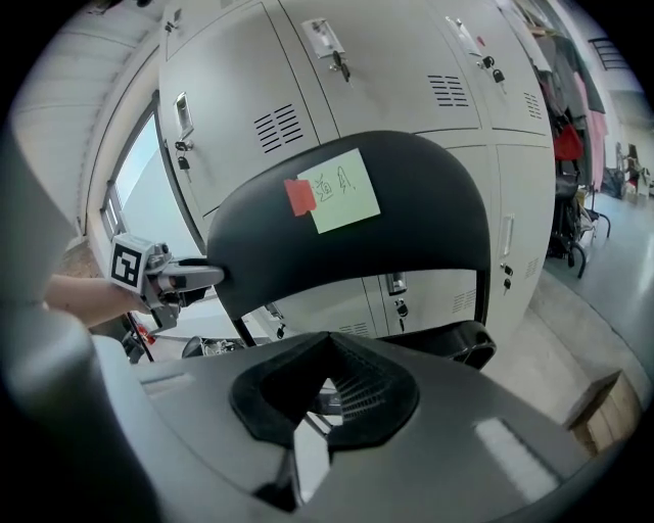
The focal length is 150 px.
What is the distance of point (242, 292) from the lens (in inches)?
8.95

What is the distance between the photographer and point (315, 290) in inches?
12.04

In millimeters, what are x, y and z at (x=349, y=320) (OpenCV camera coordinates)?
(41, 146, 335)

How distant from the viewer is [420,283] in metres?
0.286

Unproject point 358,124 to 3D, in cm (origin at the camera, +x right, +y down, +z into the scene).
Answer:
(3.8, -19.1, 18.1)

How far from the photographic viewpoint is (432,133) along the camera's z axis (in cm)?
17.5

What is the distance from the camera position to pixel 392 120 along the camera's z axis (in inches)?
6.83

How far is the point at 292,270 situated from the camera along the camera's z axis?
0.688 feet

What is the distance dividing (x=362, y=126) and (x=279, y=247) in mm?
211

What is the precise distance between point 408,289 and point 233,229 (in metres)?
0.332

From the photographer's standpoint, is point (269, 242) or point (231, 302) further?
point (231, 302)

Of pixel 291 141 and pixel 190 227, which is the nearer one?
pixel 291 141

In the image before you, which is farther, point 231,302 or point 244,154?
point 231,302

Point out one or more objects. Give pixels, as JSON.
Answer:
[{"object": "smaller red note", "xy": [300, 195]}, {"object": "yellow-green note", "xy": [342, 189]}]

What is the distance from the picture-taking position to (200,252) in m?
1.057

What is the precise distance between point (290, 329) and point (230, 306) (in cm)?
17.3

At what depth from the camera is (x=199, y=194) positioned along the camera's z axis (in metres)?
0.229

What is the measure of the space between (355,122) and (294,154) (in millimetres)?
101
